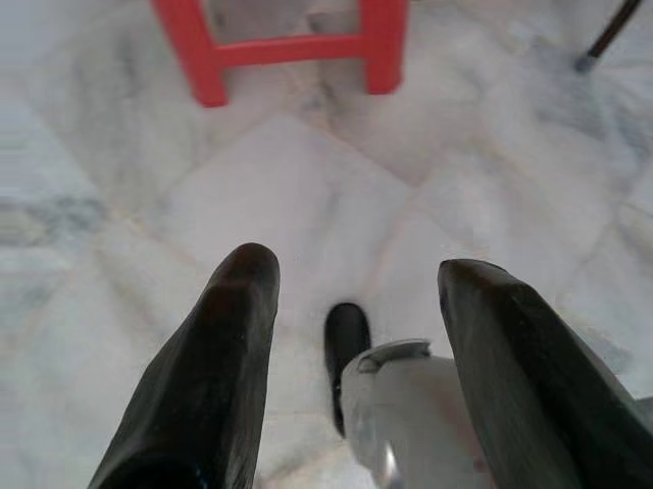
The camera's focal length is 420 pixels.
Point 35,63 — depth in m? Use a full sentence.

Seen from the camera, point 35,63 lies at a depth of 0.721m.

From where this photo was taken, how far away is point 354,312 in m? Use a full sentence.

Seen from the camera, point 354,312 lies at a depth of 0.625m.

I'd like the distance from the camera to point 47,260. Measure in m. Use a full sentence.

Looking through the camera, point 47,260 is about 0.653m away.

